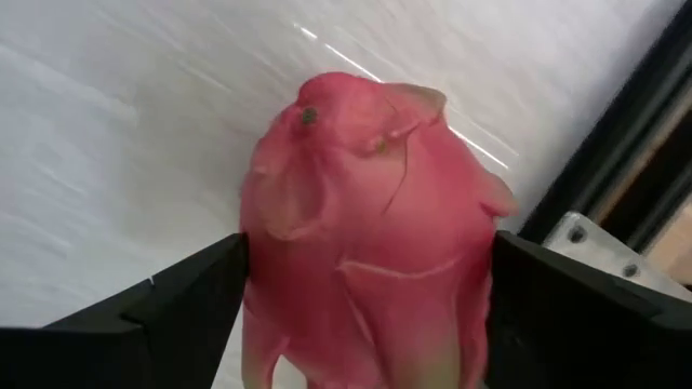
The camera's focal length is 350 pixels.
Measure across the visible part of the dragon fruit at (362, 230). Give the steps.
Physical span ~ 7.2 cm
Edges: (241, 230), (494, 230)
Span in pixels = 494 - 241 = 253 px
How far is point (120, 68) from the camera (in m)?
0.130
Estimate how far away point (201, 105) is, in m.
0.141
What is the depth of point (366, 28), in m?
0.144
